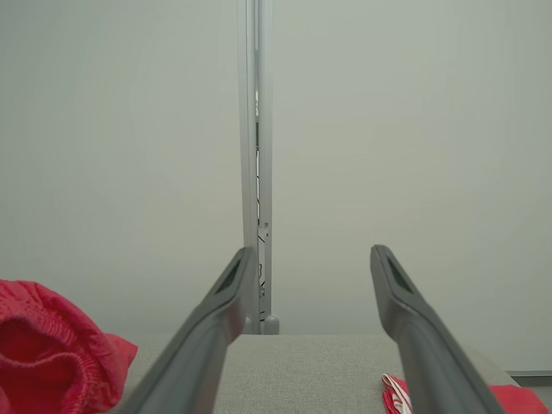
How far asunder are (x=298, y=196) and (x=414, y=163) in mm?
296

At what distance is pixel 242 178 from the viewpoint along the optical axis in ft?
2.326

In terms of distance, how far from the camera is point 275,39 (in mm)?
665

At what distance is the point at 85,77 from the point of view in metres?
0.698

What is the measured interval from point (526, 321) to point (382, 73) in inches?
30.67

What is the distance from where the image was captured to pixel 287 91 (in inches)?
26.71

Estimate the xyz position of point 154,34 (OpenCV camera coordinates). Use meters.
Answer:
(-0.262, -0.376, 0.675)

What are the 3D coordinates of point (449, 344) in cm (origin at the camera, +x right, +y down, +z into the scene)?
(4.2, 3.3, 6.1)

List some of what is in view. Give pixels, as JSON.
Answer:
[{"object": "garment", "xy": [28, 345]}]

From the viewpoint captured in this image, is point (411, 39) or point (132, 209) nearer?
point (411, 39)

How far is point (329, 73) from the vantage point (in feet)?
2.173

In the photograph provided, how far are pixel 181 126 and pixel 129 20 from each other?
0.244 meters

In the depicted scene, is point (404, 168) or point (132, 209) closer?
point (404, 168)

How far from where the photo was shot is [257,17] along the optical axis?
25.99 inches

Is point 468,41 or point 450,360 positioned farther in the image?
point 468,41

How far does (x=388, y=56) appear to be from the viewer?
642mm

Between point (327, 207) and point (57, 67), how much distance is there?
0.690m

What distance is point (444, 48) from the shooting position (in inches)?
24.57
